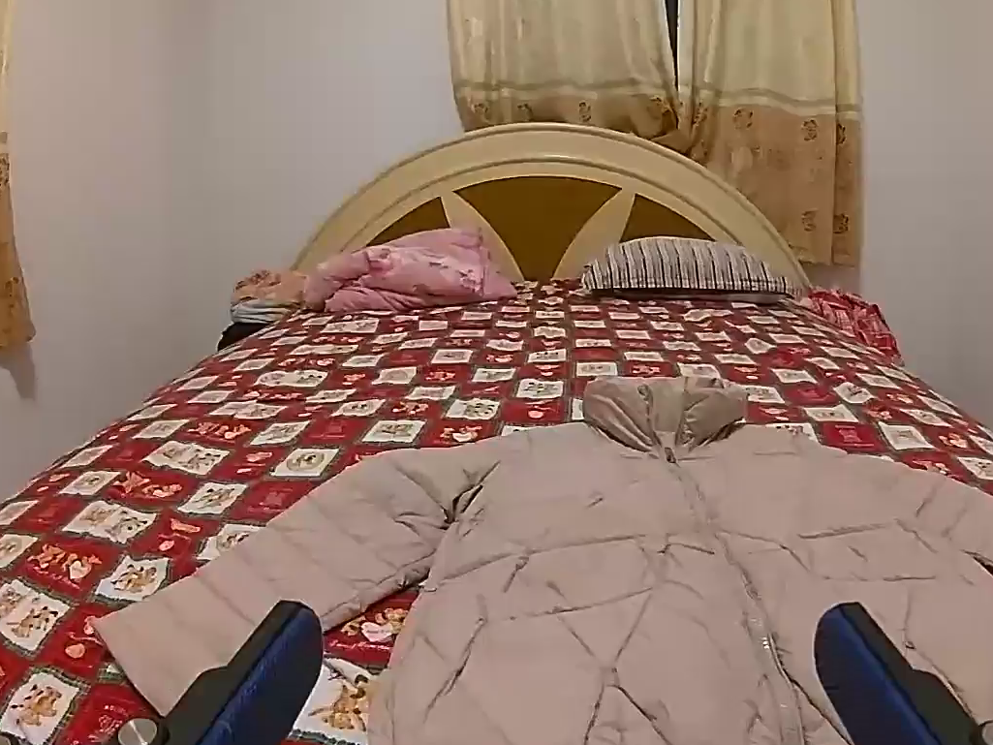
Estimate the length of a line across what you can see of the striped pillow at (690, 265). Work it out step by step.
Real size ≈ 50.1 cm
Edge pixels: (589, 263), (771, 268)
Size in the image = sqrt((771 - 589)^2 + (268 - 263)^2) = 182 px
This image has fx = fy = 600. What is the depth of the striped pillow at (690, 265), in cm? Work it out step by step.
Distance from the camera = focal length * real size / size in the image = 600 * 50.1 / 182 = 165.2 cm
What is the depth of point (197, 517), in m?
0.562
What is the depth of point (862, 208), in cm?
183.0
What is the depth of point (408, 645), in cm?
35.8
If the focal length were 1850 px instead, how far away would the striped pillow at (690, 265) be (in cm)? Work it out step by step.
Distance from the camera = focal length * real size / size in the image = 1850 * 50.1 / 182 = 509.3 cm
